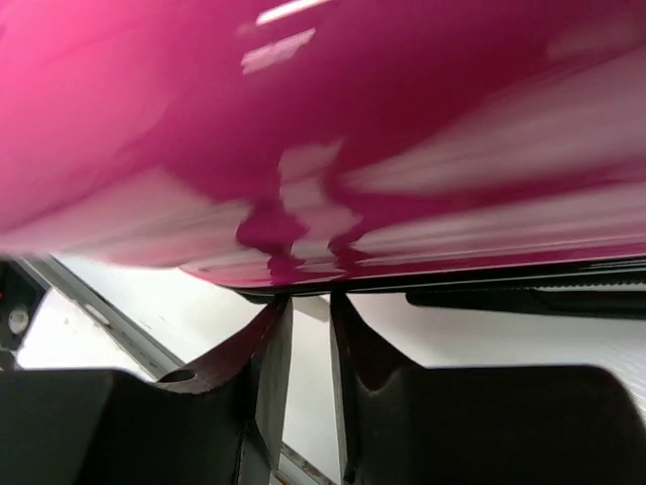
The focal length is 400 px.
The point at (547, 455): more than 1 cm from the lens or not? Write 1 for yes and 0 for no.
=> 1
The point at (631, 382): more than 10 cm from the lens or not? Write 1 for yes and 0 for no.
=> 1
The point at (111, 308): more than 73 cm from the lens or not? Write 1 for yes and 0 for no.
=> 0
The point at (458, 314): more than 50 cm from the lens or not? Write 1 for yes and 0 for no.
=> 0
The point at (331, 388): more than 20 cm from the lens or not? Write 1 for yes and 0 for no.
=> 1
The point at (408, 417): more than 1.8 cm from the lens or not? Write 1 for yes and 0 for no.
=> 1
